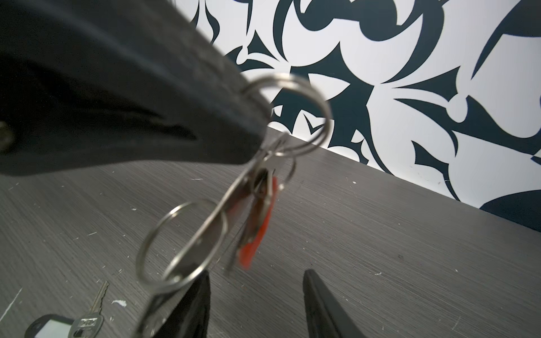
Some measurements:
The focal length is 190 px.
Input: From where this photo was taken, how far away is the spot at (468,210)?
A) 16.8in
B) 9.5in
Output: A) 16.8in
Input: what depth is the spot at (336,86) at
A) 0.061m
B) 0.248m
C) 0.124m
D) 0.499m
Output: D) 0.499m
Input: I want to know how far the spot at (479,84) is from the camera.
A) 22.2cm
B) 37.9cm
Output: B) 37.9cm
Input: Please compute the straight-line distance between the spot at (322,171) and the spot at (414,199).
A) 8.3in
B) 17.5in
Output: A) 8.3in
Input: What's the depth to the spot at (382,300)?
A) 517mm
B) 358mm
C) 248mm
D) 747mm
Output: C) 248mm
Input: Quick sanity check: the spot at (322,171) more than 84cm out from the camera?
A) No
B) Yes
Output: A) No
